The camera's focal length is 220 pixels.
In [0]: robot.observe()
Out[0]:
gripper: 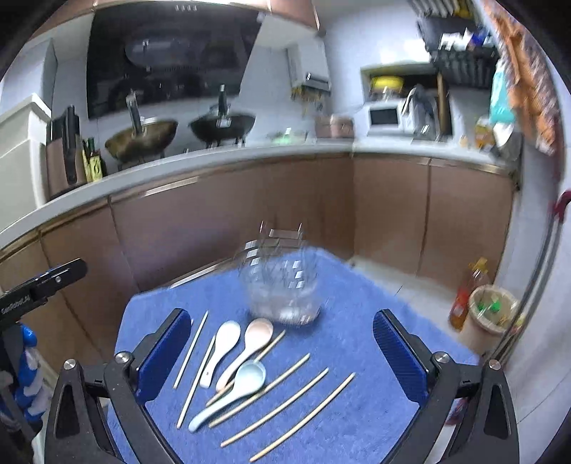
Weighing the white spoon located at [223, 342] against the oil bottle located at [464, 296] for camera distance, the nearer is the white spoon.
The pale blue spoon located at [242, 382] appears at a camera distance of 27.4 cm.
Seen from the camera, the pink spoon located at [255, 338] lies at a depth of 34.4 cm.
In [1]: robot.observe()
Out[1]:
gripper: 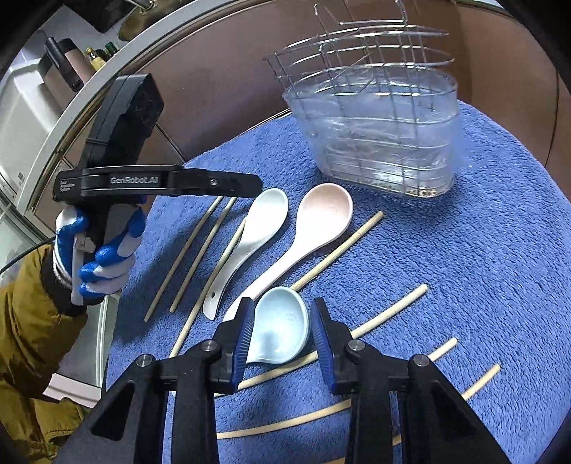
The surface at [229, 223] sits 22.3 cm from the camera.
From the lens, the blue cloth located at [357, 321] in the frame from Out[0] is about 37.6 cm away.
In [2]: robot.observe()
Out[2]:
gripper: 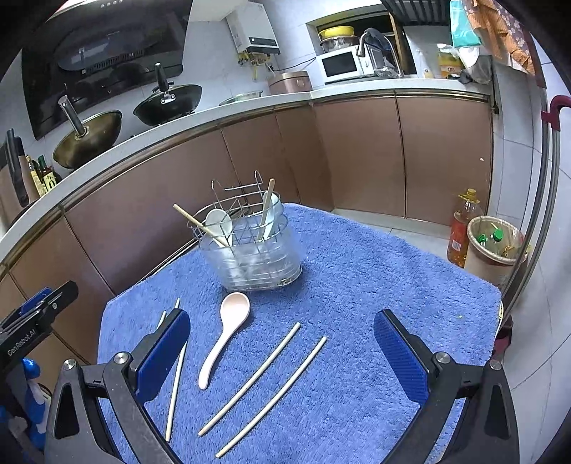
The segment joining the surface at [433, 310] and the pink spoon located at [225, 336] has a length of 27.7 cm.
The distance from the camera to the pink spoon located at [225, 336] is 27.4 cm.
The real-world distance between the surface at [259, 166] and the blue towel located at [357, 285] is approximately 65.6 cm.
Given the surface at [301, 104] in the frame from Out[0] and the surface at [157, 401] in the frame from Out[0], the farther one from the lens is the surface at [301, 104] in the frame from Out[0].
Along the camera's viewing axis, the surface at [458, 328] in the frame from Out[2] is 18.6 cm out.
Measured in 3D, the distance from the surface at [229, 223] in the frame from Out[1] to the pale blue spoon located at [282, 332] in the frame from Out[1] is 13.4 cm.
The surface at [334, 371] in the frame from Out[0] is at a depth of 28.7 cm.
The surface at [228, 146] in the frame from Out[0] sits 92.0 cm from the camera.
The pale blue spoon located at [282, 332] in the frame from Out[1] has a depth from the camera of 12.8 cm.
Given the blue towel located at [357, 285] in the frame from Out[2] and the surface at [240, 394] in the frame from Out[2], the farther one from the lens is the blue towel located at [357, 285] in the frame from Out[2].
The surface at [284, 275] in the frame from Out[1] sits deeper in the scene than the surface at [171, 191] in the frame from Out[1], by 4.4 cm.
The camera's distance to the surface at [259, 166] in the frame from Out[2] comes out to 80.3 cm.
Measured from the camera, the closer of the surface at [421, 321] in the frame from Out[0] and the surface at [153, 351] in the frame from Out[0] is the surface at [153, 351] in the frame from Out[0].
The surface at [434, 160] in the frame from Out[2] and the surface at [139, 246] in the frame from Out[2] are 115.9 cm apart.
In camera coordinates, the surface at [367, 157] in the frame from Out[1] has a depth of 13.0 cm.
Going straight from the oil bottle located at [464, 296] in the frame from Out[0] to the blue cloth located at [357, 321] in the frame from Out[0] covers 72.7 cm.
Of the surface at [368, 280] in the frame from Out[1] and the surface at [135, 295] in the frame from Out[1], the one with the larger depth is the surface at [135, 295] in the frame from Out[1].
